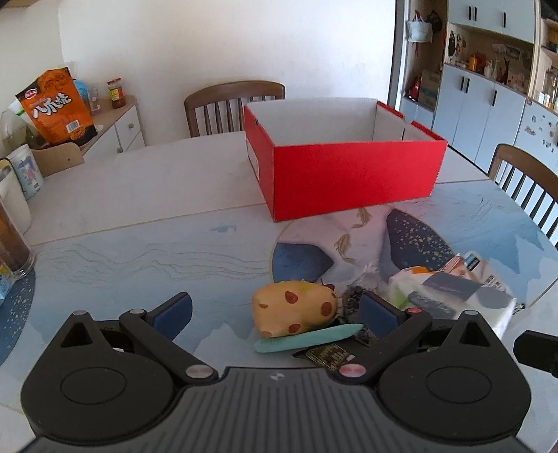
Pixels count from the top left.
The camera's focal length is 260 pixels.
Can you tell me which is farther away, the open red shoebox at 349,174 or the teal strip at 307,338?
the open red shoebox
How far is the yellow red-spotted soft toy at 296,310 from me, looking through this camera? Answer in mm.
200 mm
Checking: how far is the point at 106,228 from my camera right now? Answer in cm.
34.5 cm
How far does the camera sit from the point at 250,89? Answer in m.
1.023 m
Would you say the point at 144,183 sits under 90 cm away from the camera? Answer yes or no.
yes
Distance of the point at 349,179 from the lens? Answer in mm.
324 mm
